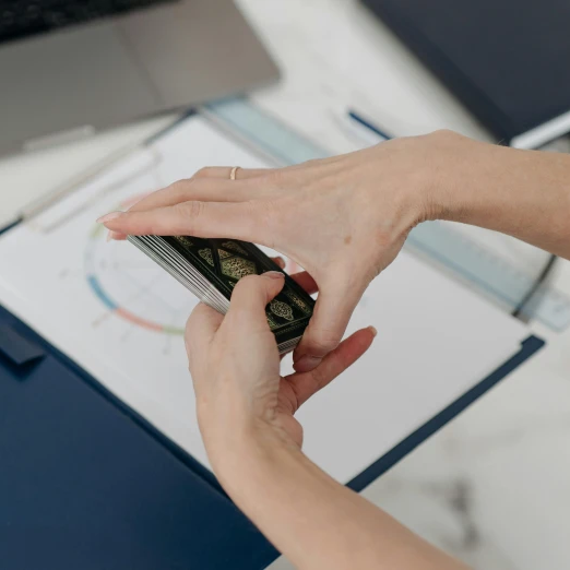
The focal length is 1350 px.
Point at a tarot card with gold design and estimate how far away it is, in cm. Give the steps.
Position in the image: (225, 273)
Edges: (131, 236), (308, 319)
Size in the image = √((308 - 131)² + (319 - 236)²) = 195 px
True size ≈ 9.3 cm
Distance from the camera = focal length × true size / size in the image = 1350 × 9.3 / 195 = 64.4 cm
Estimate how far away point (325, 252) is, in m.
0.644
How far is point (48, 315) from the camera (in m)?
0.737
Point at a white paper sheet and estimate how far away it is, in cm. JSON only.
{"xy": [156, 310], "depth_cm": 74.2}
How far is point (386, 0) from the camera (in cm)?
90.9
